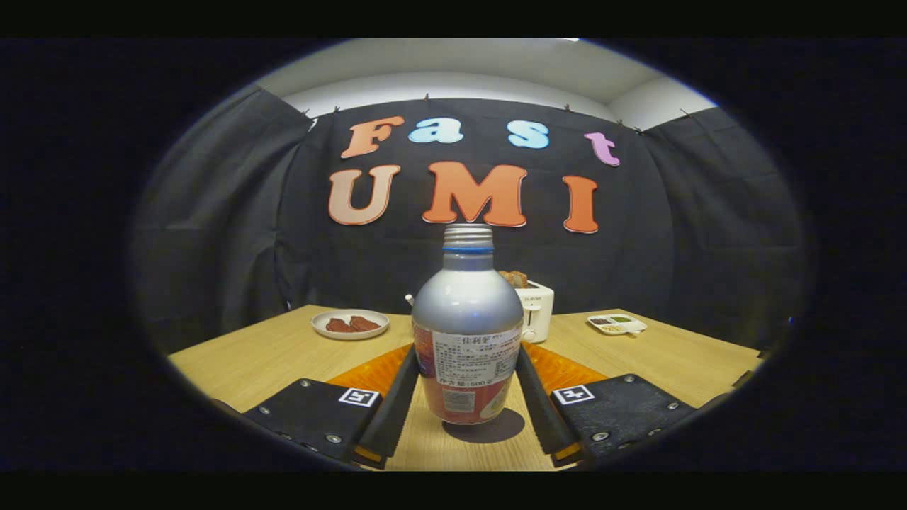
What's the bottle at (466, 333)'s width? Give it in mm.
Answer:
approximately 58 millimeters
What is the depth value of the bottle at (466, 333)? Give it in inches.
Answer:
approximately 4.1 inches
